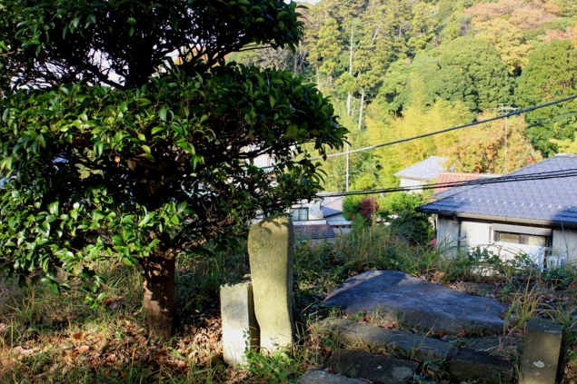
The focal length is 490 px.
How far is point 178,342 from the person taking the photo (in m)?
3.92

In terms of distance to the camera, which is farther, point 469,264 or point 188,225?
point 469,264

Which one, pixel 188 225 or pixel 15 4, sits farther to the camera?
pixel 188 225

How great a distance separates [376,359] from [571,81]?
36.1 m

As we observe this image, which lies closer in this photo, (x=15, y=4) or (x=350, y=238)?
(x=15, y=4)

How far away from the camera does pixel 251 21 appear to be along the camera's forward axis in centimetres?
327

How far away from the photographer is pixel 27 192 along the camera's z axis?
3.19 m

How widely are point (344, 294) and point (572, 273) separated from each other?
7.79ft

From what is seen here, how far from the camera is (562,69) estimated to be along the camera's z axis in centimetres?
3282

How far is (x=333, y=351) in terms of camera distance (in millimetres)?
3681

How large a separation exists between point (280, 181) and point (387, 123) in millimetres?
36119

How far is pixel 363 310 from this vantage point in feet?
13.7

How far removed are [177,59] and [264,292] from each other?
1.89 meters

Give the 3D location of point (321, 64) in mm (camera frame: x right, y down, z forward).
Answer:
(3125, -12214, 46408)

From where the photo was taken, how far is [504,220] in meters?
13.9

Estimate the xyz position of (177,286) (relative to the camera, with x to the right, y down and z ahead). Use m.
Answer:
(-1.10, 0.94, 4.89)

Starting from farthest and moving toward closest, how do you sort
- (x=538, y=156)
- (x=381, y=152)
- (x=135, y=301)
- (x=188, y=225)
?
(x=381, y=152) → (x=538, y=156) → (x=135, y=301) → (x=188, y=225)

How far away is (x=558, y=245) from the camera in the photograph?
1298 cm

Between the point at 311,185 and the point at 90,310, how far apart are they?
230 cm

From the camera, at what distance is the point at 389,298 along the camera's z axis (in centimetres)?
445

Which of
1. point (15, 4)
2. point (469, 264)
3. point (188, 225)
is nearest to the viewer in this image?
point (15, 4)

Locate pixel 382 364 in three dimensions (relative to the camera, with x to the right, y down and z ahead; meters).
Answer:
(0.64, 1.18, 3.35)

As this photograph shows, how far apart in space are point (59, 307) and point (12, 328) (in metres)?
0.55
